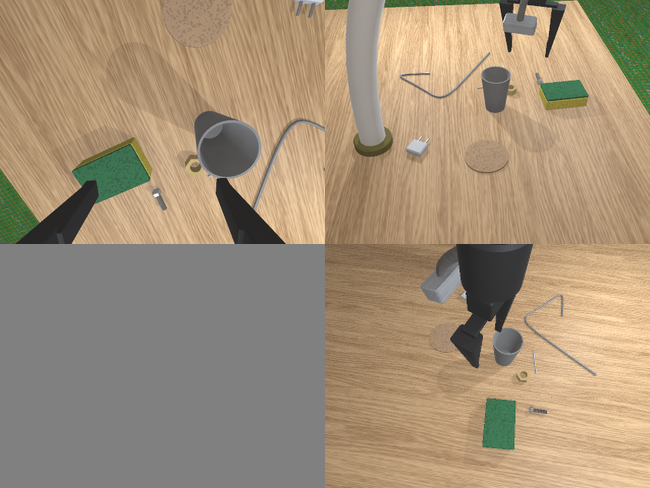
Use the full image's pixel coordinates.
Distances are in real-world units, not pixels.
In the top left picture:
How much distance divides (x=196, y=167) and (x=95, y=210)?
0.230 meters

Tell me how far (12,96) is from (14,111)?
0.090 feet

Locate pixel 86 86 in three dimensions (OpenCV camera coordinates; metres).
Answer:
(-0.128, -0.061, 0.285)

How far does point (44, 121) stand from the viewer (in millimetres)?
306

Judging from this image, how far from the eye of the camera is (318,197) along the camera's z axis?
324 millimetres

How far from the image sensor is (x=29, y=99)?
0.296 m

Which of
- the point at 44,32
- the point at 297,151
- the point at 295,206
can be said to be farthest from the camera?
the point at 295,206

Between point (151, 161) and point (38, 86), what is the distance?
0.769ft

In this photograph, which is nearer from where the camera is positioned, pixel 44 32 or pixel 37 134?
pixel 44 32

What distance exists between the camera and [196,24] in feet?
0.812

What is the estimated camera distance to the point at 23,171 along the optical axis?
1.103 ft

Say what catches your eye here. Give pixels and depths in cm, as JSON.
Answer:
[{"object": "coaster", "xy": [196, 9], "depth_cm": 24.2}, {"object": "bolt", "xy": [160, 200], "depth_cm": 32.8}, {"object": "nut", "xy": [193, 170], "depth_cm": 30.8}, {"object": "sponge", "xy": [115, 170], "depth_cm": 28.4}, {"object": "cup", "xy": [225, 145], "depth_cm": 25.8}]

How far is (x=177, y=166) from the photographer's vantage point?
0.319 m

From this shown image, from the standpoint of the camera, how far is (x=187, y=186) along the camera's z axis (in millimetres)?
329

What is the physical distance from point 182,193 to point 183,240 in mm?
119

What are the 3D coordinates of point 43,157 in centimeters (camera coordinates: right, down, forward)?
(-22.4, 6.7, 32.6)

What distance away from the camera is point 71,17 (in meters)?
0.257
